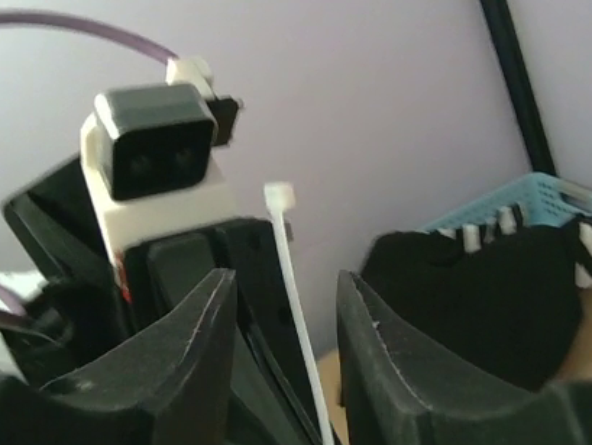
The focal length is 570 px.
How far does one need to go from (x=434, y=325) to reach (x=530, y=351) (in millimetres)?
115

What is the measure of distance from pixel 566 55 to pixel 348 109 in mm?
321

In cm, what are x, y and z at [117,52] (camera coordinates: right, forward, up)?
(-23.2, 73.8, 22.1)

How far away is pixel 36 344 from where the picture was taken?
12.99 inches

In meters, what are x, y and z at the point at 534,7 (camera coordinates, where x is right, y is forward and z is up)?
(0.348, 0.814, 0.312)

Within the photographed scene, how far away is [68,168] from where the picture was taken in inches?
10.80

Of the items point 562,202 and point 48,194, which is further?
point 562,202

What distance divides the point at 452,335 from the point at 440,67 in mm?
428

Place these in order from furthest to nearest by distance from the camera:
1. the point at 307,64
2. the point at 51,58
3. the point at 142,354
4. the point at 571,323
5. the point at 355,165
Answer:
the point at 355,165, the point at 307,64, the point at 51,58, the point at 571,323, the point at 142,354

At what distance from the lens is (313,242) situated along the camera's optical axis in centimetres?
88.4

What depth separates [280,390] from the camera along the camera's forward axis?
199 millimetres

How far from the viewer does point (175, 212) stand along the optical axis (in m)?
0.238

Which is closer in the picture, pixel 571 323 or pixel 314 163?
pixel 571 323

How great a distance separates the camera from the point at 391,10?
836mm

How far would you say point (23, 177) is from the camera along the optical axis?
73.8 centimetres

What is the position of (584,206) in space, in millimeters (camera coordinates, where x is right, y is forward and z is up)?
(415, 809, 23)

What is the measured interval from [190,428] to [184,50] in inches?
29.38

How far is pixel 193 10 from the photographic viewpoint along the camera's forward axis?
0.756m

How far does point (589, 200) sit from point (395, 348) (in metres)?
0.805

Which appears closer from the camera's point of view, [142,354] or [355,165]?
[142,354]

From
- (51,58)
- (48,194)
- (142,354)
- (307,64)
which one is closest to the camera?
(142,354)

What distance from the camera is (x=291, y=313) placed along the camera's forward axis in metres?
0.223

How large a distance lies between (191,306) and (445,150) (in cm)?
85.3
